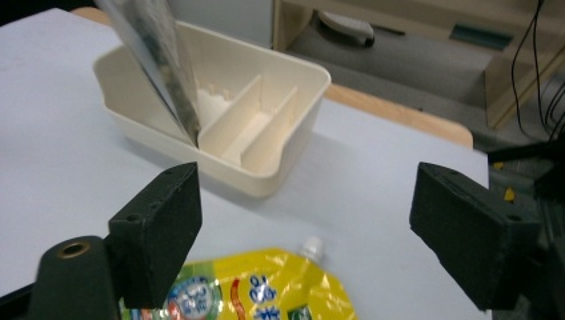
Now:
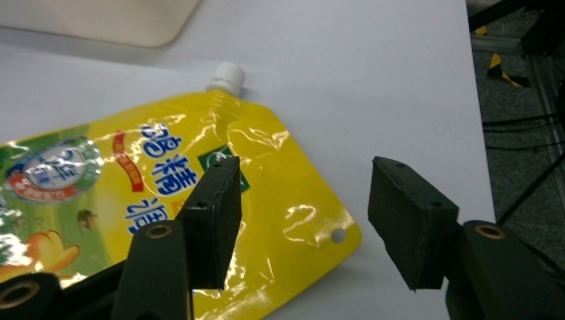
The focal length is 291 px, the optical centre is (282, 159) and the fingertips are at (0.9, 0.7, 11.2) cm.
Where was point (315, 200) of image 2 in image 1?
out of view
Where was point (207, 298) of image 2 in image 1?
out of view
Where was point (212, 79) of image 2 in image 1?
[303, 249]
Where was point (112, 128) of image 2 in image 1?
[230, 271]
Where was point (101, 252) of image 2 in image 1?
out of view
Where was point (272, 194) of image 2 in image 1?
out of view
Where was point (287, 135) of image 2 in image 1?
[350, 305]
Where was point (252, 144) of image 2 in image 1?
[325, 309]
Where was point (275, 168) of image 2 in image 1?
out of view
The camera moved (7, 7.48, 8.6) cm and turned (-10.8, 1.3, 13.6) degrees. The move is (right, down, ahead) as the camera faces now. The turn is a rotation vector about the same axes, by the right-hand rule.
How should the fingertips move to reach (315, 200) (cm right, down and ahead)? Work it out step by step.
Same point in image 1: out of view, so can't triangulate
Estimated depth ~ 14.8 cm
Right of the camera = (x - centre x) * depth / focal length = (315 - 282) * 14.8 / 291 = 1.7 cm
Down from the camera = (y - centre y) * depth / focal length = (200 - 159) * 14.8 / 291 = 2.1 cm
Offset = (right, down, depth) - fingertips = (1.7, 2.1, 14.8) - (0.9, 0.7, 11.2) = (0.8, 1.4, 3.6) cm
Between the fingers? no
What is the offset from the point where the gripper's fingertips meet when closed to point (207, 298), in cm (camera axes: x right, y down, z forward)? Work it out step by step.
Same point in image 1: out of view, so can't triangulate
Estimated depth ~ 12.9 cm
Right of the camera = (x - centre x) * depth / focal length = (207 - 282) * 12.9 / 291 = -3.3 cm
Down from the camera = (y - centre y) * depth / focal length = (298 - 159) * 12.9 / 291 = 6.2 cm
Offset = (right, down, depth) - fingertips = (-3.3, 6.2, 12.9) - (0.9, 0.7, 11.2) = (-4.2, 5.5, 1.7) cm
Between the fingers? no
